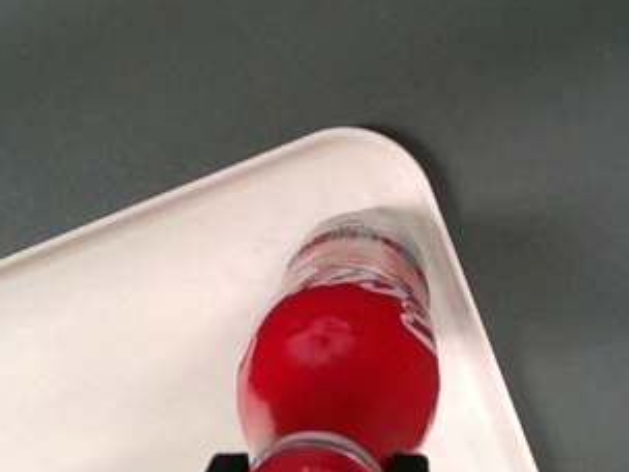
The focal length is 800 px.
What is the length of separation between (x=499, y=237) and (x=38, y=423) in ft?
0.673

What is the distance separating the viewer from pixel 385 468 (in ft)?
0.522

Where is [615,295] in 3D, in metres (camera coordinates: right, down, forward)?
(0.116, 0.023, 0.302)

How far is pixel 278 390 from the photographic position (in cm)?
17.8

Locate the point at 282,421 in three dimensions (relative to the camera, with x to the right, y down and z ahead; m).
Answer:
(-0.007, 0.039, 0.169)

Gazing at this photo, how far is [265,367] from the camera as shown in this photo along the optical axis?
0.186m

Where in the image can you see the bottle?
[340, 359]

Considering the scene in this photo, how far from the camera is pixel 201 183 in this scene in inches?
12.53

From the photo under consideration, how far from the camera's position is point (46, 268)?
1.088ft

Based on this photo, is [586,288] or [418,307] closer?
[418,307]

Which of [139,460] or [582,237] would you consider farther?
[139,460]

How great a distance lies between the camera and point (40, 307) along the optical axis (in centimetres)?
33.4

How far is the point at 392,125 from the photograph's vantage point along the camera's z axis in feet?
1.007

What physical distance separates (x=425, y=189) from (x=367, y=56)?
0.056 m

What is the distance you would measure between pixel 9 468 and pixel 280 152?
0.582 ft

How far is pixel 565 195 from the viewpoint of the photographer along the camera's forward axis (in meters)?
0.301

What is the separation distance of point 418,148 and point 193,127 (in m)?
0.089
